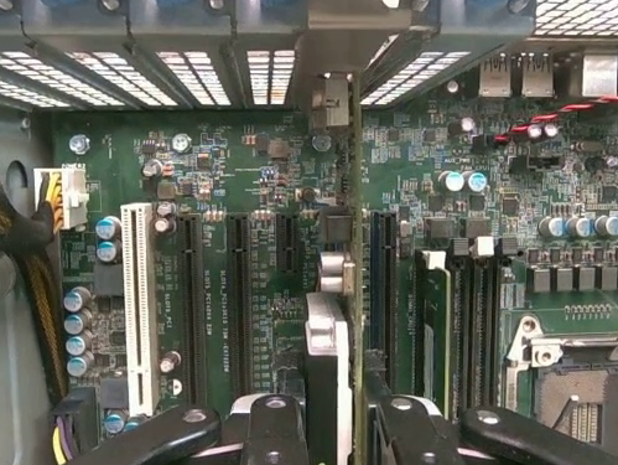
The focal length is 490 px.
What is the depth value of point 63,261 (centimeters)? 20.2 centimeters
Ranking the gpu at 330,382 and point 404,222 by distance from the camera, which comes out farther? point 404,222
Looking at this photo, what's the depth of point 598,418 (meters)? 0.229 meters
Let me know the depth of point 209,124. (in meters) 0.202 meters
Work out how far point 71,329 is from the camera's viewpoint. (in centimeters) 19.9 centimeters
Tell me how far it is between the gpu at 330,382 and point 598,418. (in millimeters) 170 millimeters
